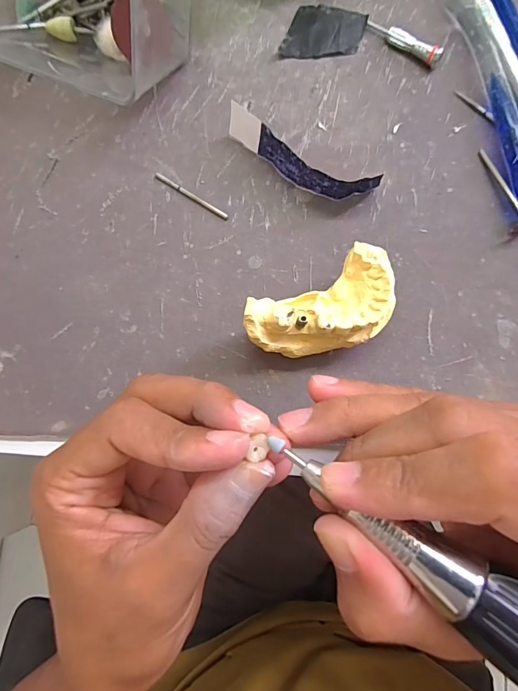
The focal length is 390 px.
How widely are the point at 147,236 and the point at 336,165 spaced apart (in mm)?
102

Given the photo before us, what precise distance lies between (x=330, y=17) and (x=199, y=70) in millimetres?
73

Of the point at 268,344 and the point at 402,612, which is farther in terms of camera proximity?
the point at 268,344

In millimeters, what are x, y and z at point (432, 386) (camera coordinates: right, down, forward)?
(82, 19, 185)

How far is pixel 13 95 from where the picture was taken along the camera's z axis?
0.214m

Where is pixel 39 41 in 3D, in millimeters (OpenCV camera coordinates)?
(-114, -157, 204)

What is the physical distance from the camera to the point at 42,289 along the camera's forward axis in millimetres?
200

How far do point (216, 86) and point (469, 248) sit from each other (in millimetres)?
155

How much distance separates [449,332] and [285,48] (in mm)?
169

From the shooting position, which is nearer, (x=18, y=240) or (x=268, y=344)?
(x=268, y=344)

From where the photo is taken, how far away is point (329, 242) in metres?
0.195

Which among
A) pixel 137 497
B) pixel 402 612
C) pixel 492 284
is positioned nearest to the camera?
pixel 402 612

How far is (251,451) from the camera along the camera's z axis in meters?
0.124

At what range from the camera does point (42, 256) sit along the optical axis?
20.3cm

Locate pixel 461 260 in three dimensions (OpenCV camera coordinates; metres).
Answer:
(0.098, -0.041, 0.191)

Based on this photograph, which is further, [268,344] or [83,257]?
[83,257]

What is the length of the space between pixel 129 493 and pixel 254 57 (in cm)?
22.4

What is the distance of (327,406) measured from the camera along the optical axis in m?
0.131

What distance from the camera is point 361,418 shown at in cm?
12.7

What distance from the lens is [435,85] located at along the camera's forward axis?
0.658 feet

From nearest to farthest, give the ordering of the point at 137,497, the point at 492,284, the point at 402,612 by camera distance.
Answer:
1. the point at 402,612
2. the point at 137,497
3. the point at 492,284

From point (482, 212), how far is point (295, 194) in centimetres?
9.2

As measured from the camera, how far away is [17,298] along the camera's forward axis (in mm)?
200
